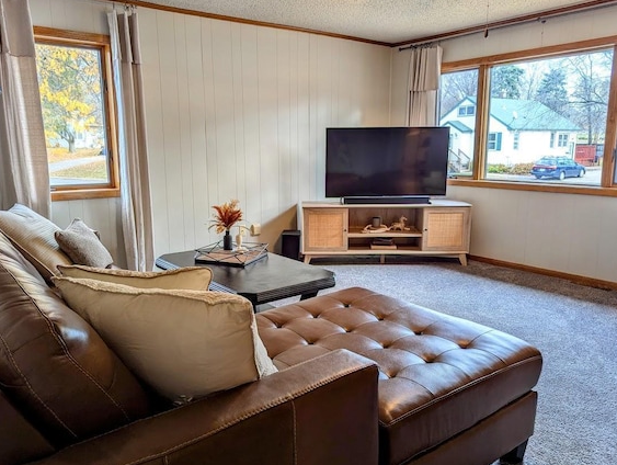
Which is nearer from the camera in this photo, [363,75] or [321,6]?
[321,6]

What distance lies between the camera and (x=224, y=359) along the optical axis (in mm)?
1025

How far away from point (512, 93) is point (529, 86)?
18 cm

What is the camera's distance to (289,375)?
44.5 inches

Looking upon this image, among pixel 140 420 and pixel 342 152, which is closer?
pixel 140 420

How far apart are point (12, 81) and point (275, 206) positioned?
102 inches

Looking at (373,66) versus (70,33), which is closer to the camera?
(70,33)

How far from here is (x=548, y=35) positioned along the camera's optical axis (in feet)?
14.5

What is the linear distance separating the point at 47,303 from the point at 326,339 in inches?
43.3

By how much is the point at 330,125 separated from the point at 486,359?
405 centimetres

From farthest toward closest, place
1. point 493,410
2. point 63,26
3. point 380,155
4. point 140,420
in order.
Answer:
point 380,155 > point 63,26 > point 493,410 > point 140,420

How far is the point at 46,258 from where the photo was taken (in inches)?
85.7

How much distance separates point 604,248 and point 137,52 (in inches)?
166

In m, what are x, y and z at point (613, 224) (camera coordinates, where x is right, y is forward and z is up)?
(2.57, 4.11, 0.07)

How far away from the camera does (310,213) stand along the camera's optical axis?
4.89 m

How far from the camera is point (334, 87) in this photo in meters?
5.31

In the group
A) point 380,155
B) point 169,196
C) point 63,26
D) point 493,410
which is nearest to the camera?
point 493,410

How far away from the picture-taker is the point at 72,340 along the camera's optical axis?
0.90 m

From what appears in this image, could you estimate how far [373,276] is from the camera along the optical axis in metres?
4.51

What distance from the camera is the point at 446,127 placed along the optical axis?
4.93m

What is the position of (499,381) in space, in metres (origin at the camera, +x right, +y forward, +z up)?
(0.65, 1.64, -0.50)

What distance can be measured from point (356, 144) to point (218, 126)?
57.7 inches

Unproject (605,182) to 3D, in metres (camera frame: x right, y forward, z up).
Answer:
(2.52, 4.14, 0.42)
